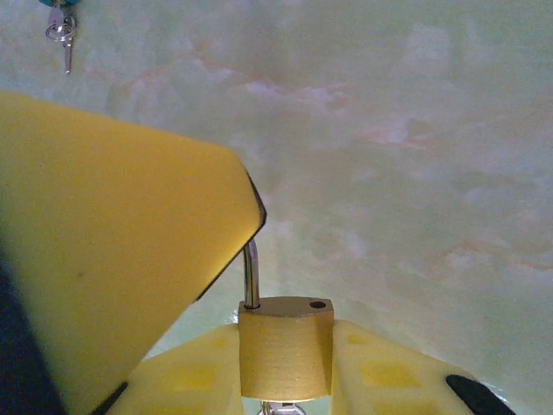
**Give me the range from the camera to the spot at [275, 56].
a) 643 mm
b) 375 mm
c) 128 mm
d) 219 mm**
c

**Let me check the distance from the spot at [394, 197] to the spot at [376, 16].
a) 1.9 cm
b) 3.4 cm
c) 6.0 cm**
c

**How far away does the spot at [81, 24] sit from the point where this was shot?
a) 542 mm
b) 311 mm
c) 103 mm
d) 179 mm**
d

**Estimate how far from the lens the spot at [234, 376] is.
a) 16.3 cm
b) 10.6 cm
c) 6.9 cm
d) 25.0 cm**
c

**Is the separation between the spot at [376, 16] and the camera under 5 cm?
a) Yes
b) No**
b

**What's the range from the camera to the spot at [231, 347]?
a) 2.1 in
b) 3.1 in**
b

